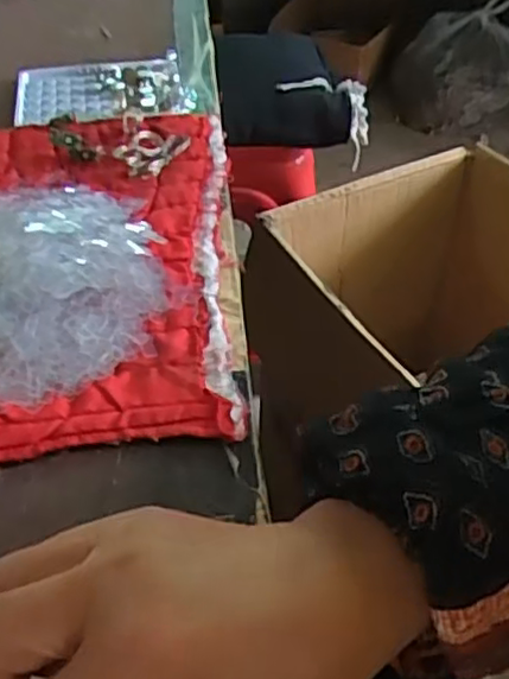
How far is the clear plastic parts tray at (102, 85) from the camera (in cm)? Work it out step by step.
Edges: (15, 96), (179, 83)
Physical size ≈ 13.3 cm
Size in pixels = √((179 - 15)² + (96 - 83)²) = 165 px
Focal length ≈ 760 px
Distance = focal length · physical size / size in pixels = 760 · 13.3 / 165 = 61.3 cm
